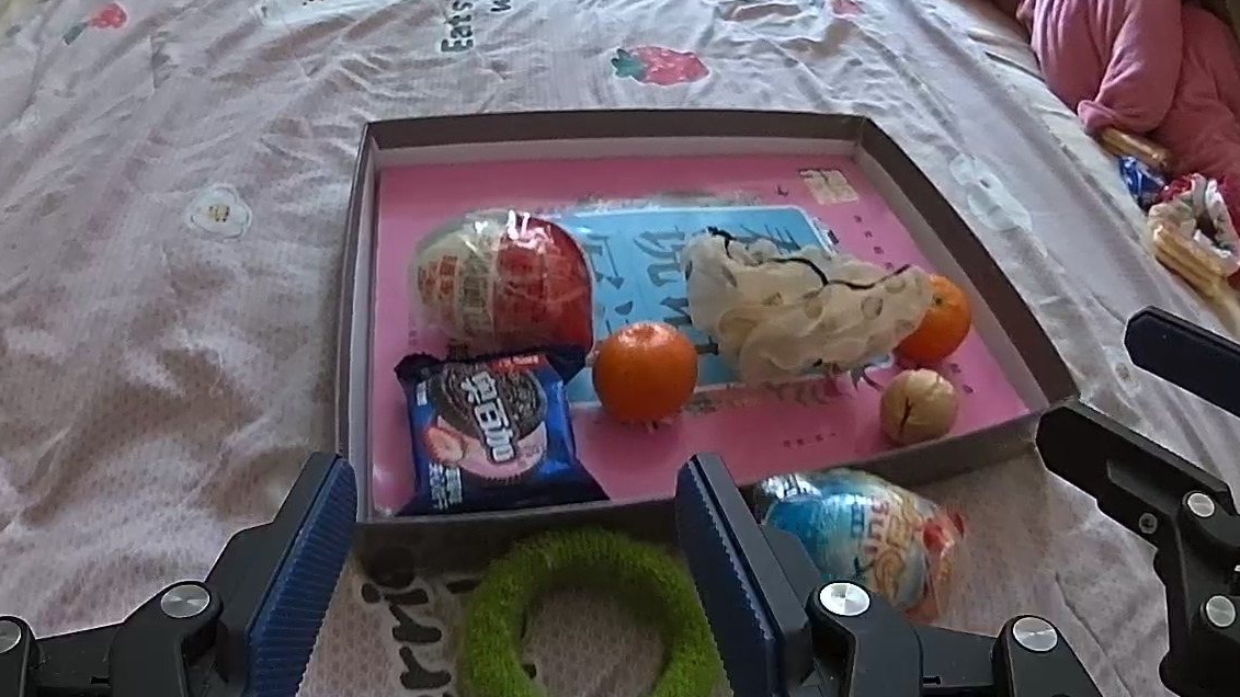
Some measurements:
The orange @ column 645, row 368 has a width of 0.038 m.
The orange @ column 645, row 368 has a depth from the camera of 0.235 m.
